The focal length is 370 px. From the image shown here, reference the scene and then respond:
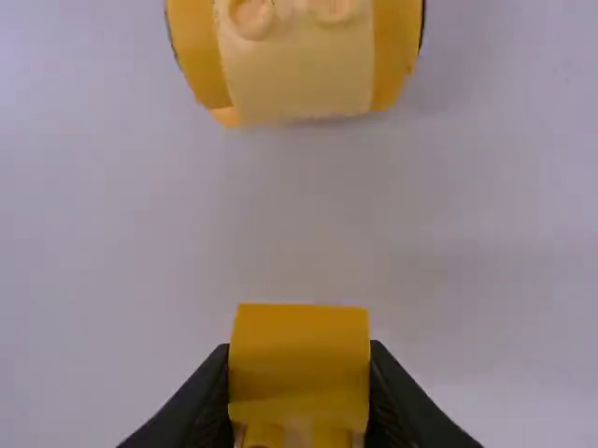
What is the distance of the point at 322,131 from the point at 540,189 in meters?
0.077

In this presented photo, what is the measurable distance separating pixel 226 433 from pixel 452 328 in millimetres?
101

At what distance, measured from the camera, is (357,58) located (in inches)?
3.02

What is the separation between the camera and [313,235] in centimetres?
13.2

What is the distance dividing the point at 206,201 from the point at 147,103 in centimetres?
3.7

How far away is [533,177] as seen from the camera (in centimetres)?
12.2

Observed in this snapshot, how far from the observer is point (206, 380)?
0.233 ft

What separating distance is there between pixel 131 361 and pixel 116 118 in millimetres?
103

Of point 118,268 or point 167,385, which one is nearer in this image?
point 118,268

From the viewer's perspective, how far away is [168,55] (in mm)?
111

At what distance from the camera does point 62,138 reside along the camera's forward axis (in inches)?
4.80

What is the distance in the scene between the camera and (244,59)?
76 mm

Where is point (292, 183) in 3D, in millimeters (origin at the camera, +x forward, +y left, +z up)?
(125, 2, 15)

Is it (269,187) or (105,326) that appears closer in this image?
(269,187)

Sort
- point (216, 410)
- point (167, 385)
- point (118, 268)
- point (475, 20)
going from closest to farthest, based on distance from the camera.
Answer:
point (216, 410), point (475, 20), point (118, 268), point (167, 385)

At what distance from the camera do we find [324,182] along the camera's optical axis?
0.409ft

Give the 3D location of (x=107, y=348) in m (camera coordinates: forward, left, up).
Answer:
(0.156, 0.083, -0.052)

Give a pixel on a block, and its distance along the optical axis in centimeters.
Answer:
(300,364), 8.0 centimeters
